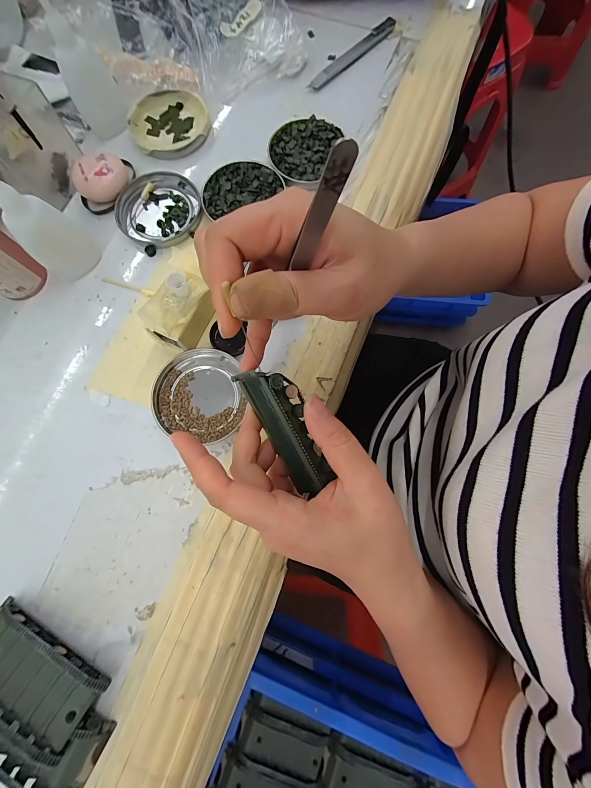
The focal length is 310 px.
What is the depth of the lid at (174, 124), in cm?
31.7
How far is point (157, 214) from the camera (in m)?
0.290
